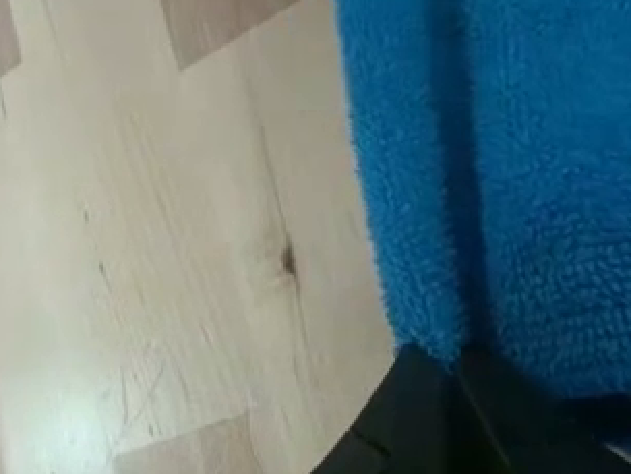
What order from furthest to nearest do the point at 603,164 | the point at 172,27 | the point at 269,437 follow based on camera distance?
the point at 172,27 → the point at 269,437 → the point at 603,164

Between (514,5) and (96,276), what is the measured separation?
107mm

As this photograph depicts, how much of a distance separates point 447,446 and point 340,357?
0.045m

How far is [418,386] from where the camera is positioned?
8.7 cm

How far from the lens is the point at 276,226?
13.8 centimetres

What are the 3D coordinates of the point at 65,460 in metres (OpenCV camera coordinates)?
(-0.057, 0.052, 0.159)

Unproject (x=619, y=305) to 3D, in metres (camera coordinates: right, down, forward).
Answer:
(0.045, 0.010, 0.097)

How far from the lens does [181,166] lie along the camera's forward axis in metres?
0.150

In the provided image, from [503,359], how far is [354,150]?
0.147 ft

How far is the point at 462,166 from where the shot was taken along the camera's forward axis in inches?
4.36

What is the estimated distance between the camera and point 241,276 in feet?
0.461

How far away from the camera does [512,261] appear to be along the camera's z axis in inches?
4.16

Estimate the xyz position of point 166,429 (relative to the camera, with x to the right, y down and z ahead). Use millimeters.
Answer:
(-31, 41, 146)

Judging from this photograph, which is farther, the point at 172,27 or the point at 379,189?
the point at 172,27

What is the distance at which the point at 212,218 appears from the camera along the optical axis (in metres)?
0.145

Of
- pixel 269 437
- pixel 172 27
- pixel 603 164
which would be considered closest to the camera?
pixel 603 164

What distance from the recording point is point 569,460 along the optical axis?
66 mm

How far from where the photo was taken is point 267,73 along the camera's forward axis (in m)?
0.142

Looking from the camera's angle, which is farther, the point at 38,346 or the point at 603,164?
the point at 38,346

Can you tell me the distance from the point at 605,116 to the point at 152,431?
0.361 feet

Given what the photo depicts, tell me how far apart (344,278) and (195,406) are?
43 millimetres

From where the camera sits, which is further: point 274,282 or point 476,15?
point 274,282
